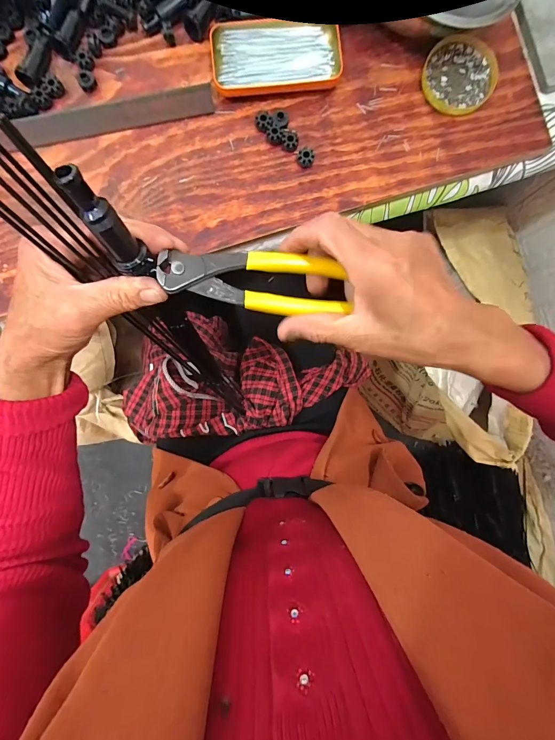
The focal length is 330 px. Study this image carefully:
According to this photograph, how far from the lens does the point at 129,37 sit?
383 millimetres

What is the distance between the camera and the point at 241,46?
379mm

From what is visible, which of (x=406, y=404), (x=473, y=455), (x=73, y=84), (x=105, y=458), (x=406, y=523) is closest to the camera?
(x=406, y=523)

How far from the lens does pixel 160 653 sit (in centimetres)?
15.6

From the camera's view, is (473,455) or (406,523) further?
(473,455)

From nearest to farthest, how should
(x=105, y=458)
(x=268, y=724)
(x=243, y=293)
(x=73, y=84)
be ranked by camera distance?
(x=268, y=724)
(x=243, y=293)
(x=73, y=84)
(x=105, y=458)

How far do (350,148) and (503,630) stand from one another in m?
0.447

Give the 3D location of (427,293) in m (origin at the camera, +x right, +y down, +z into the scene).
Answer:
(0.092, -0.046, 0.202)

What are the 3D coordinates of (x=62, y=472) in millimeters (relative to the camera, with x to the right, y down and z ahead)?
(-188, 89, 288)

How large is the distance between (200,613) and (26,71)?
0.542 metres

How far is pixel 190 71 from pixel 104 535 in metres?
1.270

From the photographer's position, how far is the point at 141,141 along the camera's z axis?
1.258ft

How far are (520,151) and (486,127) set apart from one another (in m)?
0.051

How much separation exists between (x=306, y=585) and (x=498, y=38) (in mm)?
632

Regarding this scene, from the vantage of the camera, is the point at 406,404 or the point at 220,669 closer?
the point at 220,669

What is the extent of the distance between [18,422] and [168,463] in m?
0.274

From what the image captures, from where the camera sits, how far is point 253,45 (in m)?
0.380

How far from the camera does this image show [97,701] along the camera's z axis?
0.142 metres

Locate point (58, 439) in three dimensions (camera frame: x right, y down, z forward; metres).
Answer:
(-0.185, 0.058, 0.278)

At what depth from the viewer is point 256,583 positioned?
0.204 m

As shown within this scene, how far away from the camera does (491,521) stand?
86.7 cm

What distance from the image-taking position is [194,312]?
65.3 cm

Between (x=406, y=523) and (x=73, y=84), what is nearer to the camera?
(x=406, y=523)
